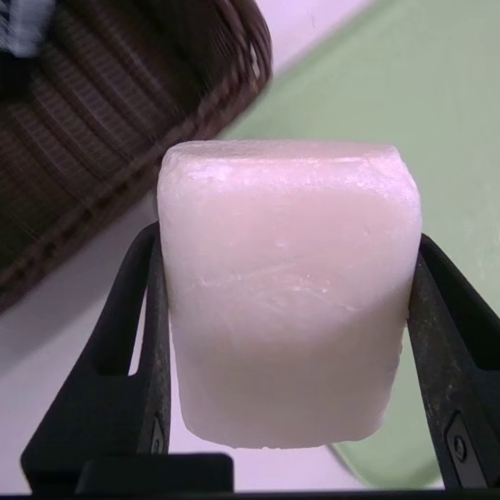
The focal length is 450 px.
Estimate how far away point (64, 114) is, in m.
0.306
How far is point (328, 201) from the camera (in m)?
0.102
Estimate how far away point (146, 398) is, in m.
0.080
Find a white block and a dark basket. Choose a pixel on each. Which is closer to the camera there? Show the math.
White block: at (289, 214), depth ~ 10.3 cm
Dark basket: at (154, 68), depth ~ 29.9 cm
Depths: 10.3 < 29.9
Answer: white block
